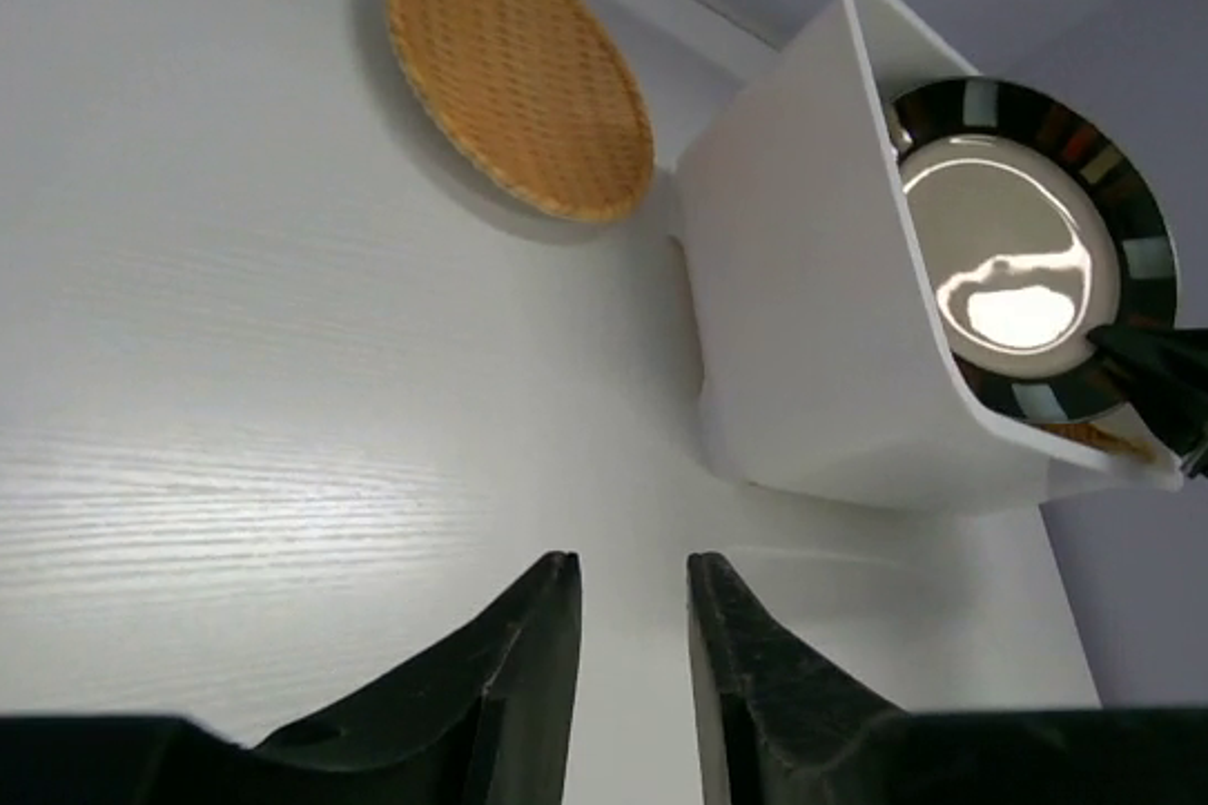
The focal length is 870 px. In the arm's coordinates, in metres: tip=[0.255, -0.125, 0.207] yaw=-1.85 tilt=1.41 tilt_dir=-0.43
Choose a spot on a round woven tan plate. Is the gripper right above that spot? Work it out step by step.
Round woven tan plate: at (511, 63)
Where the gripper would land: (220, 725)
Error right in the picture ≈ 0.074 m
Error up in the picture ≈ 0.369 m
Picture right, in the arm's axes = (cos(yaw), sin(yaw)) = (cos(-1.85), sin(-1.85)) = (-0.276, -0.961)
Picture up, in the arm's axes = (-sin(yaw), cos(yaw)) = (0.961, -0.276)
Move = error right × picture right + error up × picture up = 0.074 × (-0.276, -0.961) + 0.369 × (0.961, -0.276) = (0.334, -0.173) m
Target = tip + move = (0.255, -0.125) + (0.334, -0.173) = (0.589, -0.298) m
Length of the move = √(0.334² + (-0.173)²) = 0.376 m
Lined up (within 0.02 m)? 0.376 ≥ 0.02, so no
